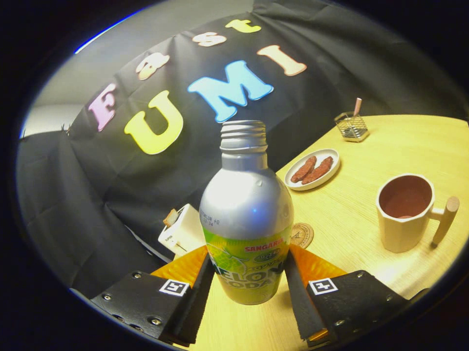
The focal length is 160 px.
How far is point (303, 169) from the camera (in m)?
0.527
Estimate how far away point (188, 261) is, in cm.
10.4
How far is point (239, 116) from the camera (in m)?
0.686
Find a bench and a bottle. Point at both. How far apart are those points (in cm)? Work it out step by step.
Bench: pixel (372, 219), depth ≈ 22.5 cm
Bottle: pixel (246, 215), depth ≈ 8.3 cm
Gap in the image plane ≈ 23.6 cm
Depth gap = 22.5 - 8.3 = 14.2 cm
Straight-line distance = √(gap in the image plane² + depth gap²) = √(23.6² + 14.2²) = 27.5 cm
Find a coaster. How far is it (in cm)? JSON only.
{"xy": [301, 235], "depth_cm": 31.7}
